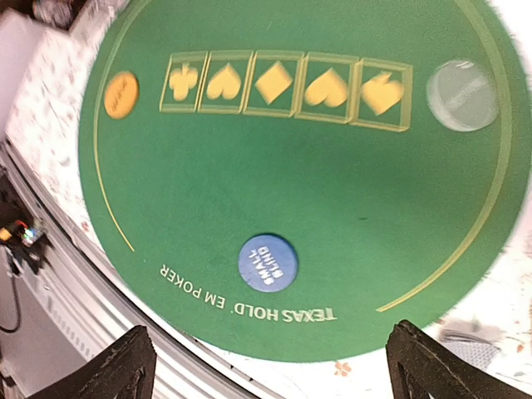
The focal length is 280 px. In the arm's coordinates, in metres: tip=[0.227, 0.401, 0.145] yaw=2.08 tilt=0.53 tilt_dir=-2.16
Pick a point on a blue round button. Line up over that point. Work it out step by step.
Blue round button: at (267, 258)
Going straight down, the gripper lands at: (313, 267)
Error right in the picture: about -0.036 m
Error up in the picture: about 0.009 m
Picture right, in the arm's axes = (cos(yaw), sin(yaw)) = (cos(2.08), sin(2.08)) = (-0.487, 0.873)
Picture up, in the arm's axes = (-sin(yaw), cos(yaw)) = (-0.873, -0.487)
Move = error right * picture right + error up * picture up = -0.036 * (-0.487, 0.873) + 0.009 * (-0.873, -0.487) = (0.010, -0.036) m
Goal = tip + move = (0.227, 0.401) + (0.010, -0.036) = (0.237, 0.365) m
Distance to move = sqrt(0.010^2 + (-0.036)^2) = 0.037 m
Lined up before the move (within 0.02 m)? 0.037 >= 0.02, so no
